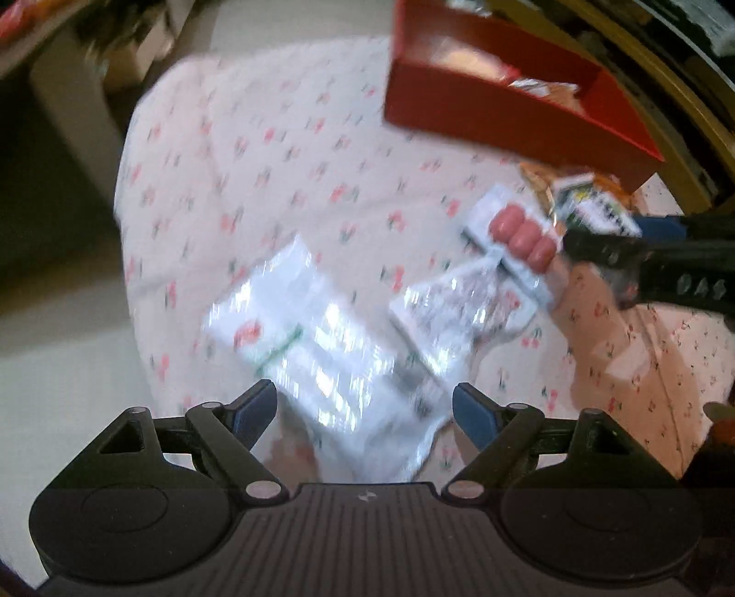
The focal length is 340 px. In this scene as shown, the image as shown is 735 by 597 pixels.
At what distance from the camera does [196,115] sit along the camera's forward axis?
0.23m

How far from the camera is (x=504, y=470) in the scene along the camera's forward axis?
6.8cm

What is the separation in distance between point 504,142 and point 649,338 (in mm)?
220

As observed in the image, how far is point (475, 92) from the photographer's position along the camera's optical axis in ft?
0.70

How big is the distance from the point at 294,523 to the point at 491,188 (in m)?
0.27

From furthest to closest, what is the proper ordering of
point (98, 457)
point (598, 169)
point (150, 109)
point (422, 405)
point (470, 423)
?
point (598, 169) → point (150, 109) → point (422, 405) → point (470, 423) → point (98, 457)

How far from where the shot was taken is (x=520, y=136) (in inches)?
9.80

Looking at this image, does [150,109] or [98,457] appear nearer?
[98,457]

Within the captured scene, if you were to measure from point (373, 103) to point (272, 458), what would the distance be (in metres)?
0.29

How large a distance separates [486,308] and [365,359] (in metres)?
0.09

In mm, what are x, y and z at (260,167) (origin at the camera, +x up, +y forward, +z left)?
(108, 228, 80)

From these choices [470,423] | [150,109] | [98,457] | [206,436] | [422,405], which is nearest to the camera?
[98,457]

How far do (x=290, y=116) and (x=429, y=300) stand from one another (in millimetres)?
194

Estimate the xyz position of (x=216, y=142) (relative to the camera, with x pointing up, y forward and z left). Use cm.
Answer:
(13.8, 23.2, 12.4)

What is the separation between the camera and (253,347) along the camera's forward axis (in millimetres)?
188

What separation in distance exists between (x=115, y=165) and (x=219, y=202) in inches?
13.92

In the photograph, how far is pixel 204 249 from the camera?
201 mm

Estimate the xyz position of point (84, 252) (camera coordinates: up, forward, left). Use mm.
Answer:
(111, 461, 522)

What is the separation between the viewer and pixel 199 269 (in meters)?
0.20

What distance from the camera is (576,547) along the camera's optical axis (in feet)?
0.13

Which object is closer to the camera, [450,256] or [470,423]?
[470,423]

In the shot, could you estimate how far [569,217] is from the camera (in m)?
0.17

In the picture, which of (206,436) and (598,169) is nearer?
(206,436)
